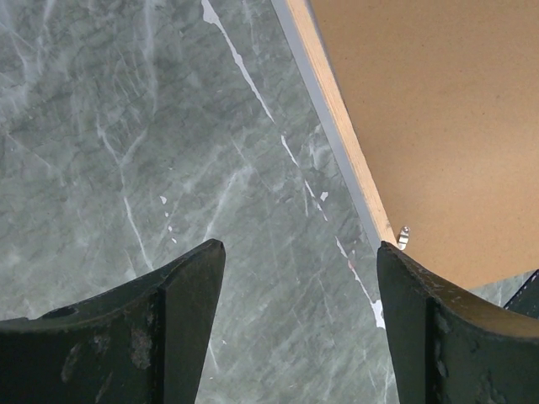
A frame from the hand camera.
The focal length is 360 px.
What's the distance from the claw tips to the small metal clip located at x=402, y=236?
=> 0.22 m
